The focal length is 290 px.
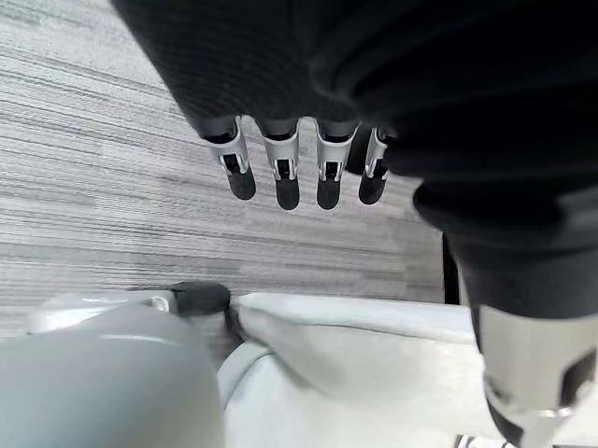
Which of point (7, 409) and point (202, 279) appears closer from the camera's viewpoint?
point (7, 409)

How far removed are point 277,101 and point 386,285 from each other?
72.0cm

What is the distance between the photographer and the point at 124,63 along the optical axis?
545mm

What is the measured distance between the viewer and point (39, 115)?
487mm

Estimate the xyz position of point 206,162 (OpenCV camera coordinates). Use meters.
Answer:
(-0.201, -0.158, 0.592)

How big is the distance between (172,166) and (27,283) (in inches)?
11.79

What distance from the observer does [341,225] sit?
0.709 m

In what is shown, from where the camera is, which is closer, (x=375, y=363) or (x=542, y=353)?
(x=542, y=353)

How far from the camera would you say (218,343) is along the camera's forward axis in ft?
1.784

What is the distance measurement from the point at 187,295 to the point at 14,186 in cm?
32.1

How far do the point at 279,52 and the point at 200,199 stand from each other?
1.837 feet

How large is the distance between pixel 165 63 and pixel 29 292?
0.586m

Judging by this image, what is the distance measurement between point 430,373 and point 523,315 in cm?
12.7

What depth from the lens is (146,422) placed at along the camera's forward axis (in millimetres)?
123

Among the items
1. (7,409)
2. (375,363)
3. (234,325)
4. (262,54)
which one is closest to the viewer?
(262,54)

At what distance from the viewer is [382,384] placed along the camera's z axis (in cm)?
17.6

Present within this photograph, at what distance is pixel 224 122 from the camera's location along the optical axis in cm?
9.3

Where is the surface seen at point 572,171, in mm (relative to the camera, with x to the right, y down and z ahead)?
(40, -10, 44)

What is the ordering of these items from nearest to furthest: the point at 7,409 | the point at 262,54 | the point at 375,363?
the point at 262,54 < the point at 7,409 < the point at 375,363

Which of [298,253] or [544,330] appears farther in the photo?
[298,253]

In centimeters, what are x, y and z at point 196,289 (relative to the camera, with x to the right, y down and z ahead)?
(-20.1, 9.1, 54.0)

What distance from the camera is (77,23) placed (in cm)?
51.9

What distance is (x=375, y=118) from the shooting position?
0.205 feet
